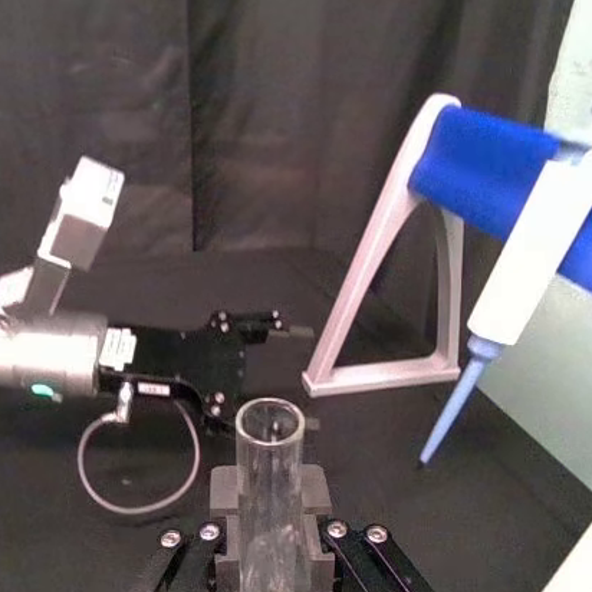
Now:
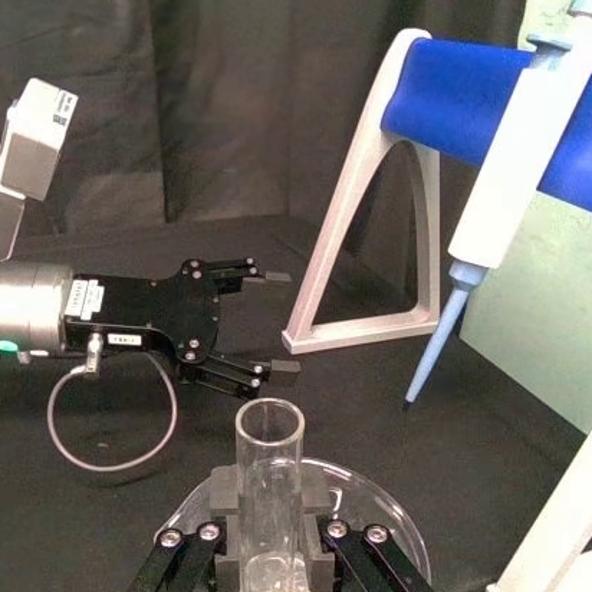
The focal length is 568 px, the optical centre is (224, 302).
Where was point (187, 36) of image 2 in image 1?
[223, 75]
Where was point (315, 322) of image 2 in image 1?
[336, 365]
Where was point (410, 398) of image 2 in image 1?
[427, 452]
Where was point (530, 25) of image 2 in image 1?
[562, 74]
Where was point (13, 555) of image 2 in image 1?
[40, 589]
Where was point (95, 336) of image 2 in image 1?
[126, 386]
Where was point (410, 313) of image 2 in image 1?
[429, 360]
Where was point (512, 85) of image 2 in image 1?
[536, 172]
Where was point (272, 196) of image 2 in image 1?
[298, 228]
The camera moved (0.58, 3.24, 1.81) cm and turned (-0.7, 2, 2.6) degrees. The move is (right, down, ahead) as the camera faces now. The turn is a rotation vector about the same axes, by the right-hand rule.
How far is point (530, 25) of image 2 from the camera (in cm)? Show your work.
Match in image 1: (562, 74)
Lens distortion: small
Corrected for the turn = (562, 74) rotated by (0.7, -2, -2.6) degrees = (527, 56)
Shift in y = 56 - 25 = 31 px
Pixels from centre = 56 - 302 = -246 px
Depth = (focal length * move down - pixels from centre * move ahead) / shift = (568 * 3.24 - (-246) * 1.81) / 31 = (1840.32 - (-445.26)) / 31 = 2285.58 / 31 = 73.7 cm
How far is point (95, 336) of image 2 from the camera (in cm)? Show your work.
Match in image 1: (126, 386)
Lens distortion: small
Corrected for the turn = (126, 386) rotated by (0.7, -2, -2.6) degrees = (109, 384)
Shift in y = 384 - 336 = 48 px
Pixels from centre = 384 - 302 = 82 px
Depth = (focal length * move down - pixels from centre * move ahead) / shift = (568 * 3.24 - 82 * 1.81) / 48 = (1840.32 - 148.42) / 48 = 1691.9 / 48 = 35.2 cm
